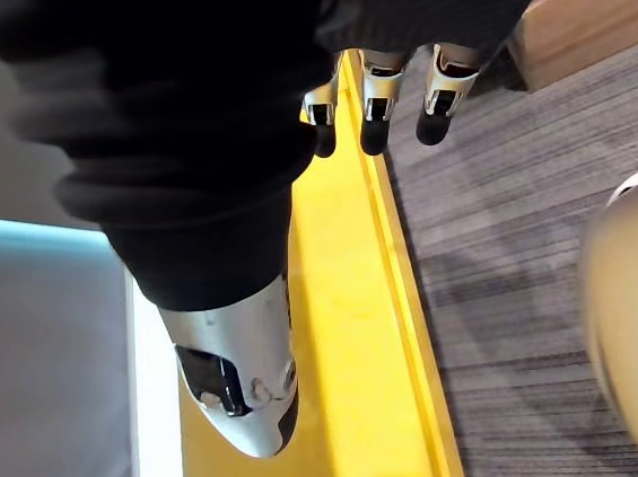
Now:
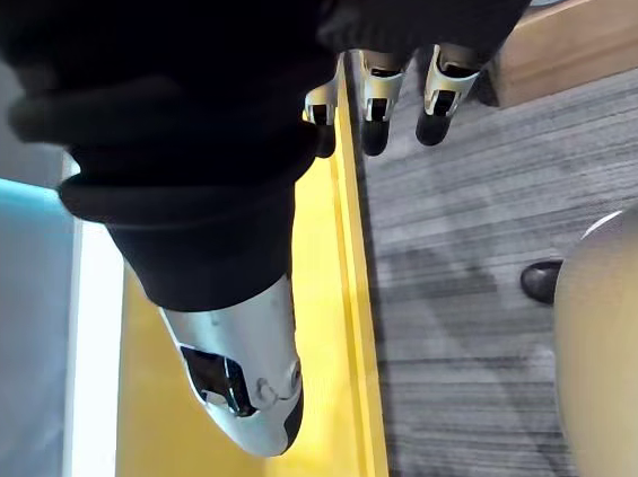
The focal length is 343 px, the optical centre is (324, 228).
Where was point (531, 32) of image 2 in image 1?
[556, 4]
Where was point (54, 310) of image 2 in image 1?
[111, 348]
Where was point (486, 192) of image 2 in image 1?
[527, 179]
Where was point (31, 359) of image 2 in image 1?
[93, 397]
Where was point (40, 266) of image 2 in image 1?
[94, 306]
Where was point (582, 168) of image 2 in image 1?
[629, 140]
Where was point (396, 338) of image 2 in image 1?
[453, 343]
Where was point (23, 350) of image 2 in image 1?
[85, 389]
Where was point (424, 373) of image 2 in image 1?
[488, 378]
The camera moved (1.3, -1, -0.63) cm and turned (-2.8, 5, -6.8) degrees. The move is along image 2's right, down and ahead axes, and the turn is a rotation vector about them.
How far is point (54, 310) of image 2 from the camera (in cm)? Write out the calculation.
In image 1: (111, 348)
Lens distortion: small
With the camera's turn undone = (111, 348) rotated by (2.8, -5, 6.8) degrees = (58, 307)
Disparity in x = 58 - 54 = 4 px, too small to triangulate
Depth by eye ≈ 79.8 cm
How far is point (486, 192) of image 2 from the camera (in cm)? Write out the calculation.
In image 1: (527, 179)
Lens distortion: small
With the camera's turn undone = (527, 179) rotated by (2.8, -5, 6.8) degrees = (495, 186)
Disparity in x = 495 - 486 = 9 px, too small to triangulate
Depth by eye ≈ 59.0 cm
